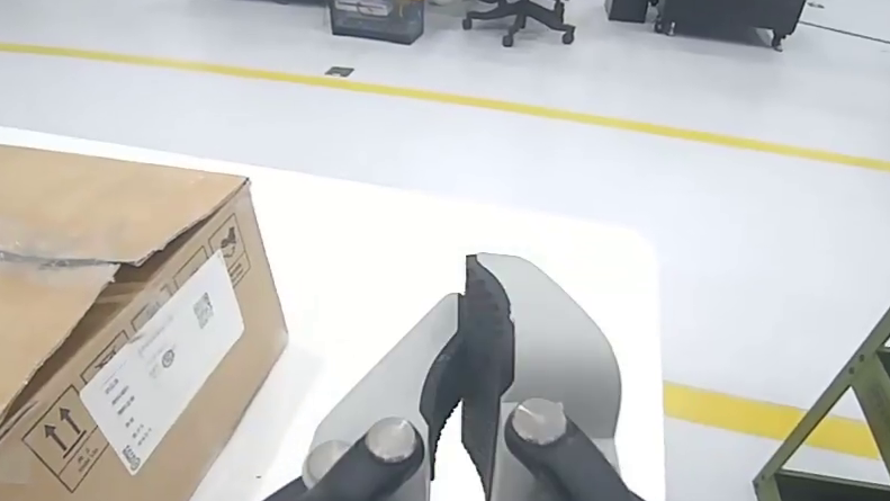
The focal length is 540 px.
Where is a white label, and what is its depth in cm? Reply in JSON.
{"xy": [135, 399], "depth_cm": 30.9}
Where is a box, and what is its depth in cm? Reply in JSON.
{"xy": [20, 354], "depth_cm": 25.3}
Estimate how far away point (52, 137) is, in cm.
74.8
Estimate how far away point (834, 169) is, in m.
2.093
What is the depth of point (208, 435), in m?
0.388
